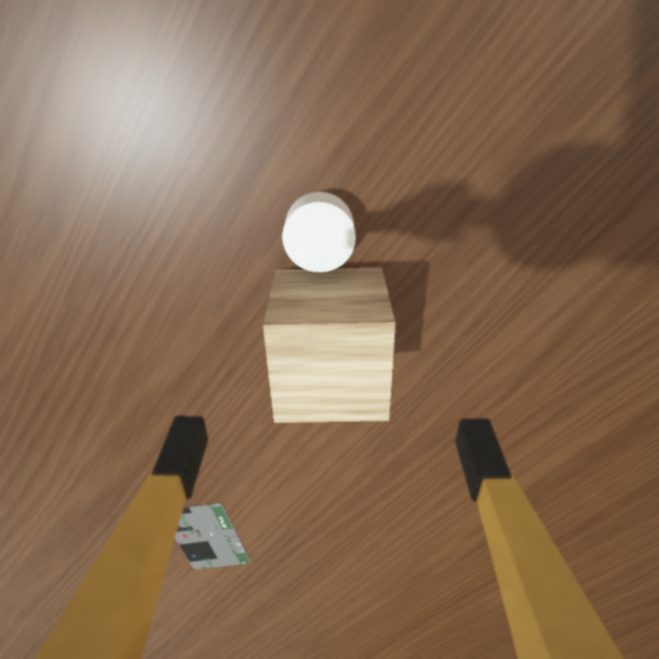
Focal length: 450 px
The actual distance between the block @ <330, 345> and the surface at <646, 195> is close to 18.5 centimeters.
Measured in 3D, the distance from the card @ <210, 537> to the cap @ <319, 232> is 29.8 centimeters.
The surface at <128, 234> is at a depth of 24.8 centimeters.
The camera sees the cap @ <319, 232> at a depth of 22.7 centimeters.
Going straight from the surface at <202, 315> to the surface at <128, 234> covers 6.1 centimeters.
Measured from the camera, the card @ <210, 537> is 39.2 centimeters away.
